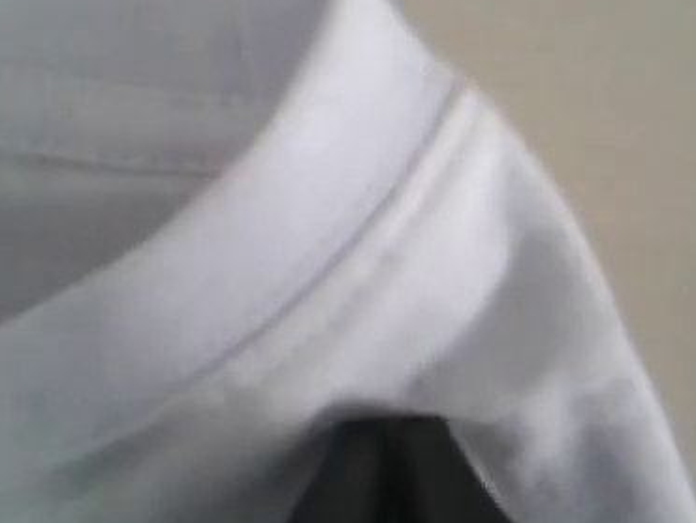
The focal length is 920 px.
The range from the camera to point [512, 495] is 111 millimetres.
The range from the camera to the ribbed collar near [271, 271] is 108 millimetres.
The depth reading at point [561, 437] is 111 millimetres.
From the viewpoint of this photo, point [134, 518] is 116 millimetres away.
